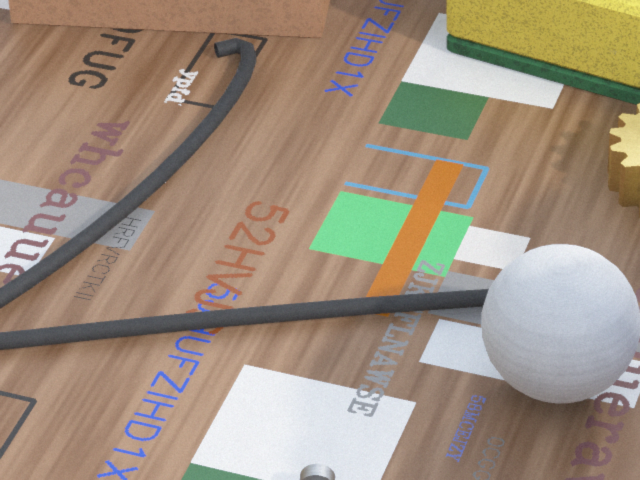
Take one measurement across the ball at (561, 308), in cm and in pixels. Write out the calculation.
Physical span ≈ 4.2 cm
Edge pixels: (561, 244), (561, 402)
Span in the image = 402 - 244 = 158 px
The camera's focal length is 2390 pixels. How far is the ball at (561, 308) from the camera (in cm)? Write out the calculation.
Depth = focal length * physical span / span in the image = 2390 * 4.2 / 158 = 63.5 cm
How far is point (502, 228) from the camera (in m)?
0.709
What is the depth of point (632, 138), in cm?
71.6
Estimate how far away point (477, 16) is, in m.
0.764
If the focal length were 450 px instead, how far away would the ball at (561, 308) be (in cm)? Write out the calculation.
Depth = focal length * physical span / span in the image = 450 * 4.2 / 158 = 12.0 cm
